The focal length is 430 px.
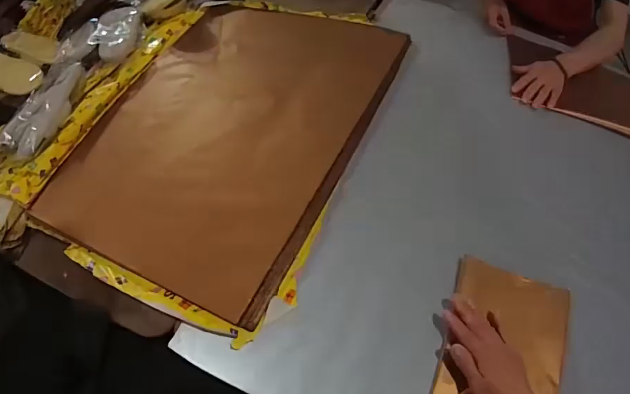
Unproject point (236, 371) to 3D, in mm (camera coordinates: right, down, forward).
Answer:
(-97, 221, 506)

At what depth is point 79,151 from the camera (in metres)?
0.76

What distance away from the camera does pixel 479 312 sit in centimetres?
51.3

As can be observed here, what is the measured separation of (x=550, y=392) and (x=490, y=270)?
7.49 inches

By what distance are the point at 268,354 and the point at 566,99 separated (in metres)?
0.76

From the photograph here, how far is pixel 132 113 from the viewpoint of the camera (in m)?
0.81

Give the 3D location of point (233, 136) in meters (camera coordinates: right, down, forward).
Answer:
(-0.138, -0.107, 0.733)

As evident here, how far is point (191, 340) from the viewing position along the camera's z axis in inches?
20.83

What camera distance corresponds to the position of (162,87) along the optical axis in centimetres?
85.2

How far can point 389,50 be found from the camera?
866 millimetres

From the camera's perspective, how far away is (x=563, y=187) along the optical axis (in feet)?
2.21

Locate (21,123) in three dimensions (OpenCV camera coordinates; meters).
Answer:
(-0.607, -0.190, 0.758)

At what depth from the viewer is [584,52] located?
31.23 inches

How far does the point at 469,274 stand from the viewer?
0.56 m
